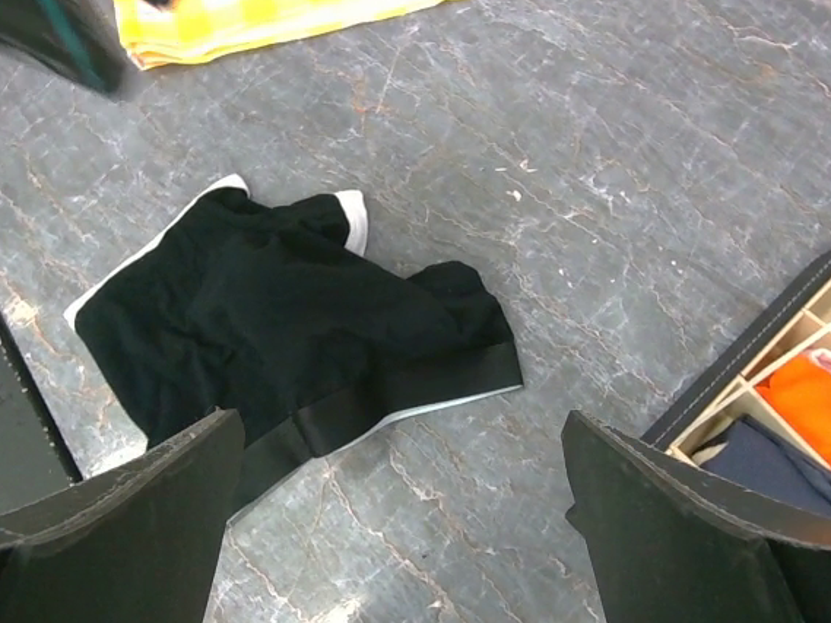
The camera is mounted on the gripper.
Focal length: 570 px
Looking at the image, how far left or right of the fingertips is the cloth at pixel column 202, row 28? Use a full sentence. Measured sideways from the fingers, the position of the cloth at pixel column 202, row 28 is 6.2 in left.
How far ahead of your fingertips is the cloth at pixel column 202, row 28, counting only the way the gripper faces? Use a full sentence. For the fingertips to be even with the cloth at pixel column 202, row 28, the arm must advance 15.6 in.
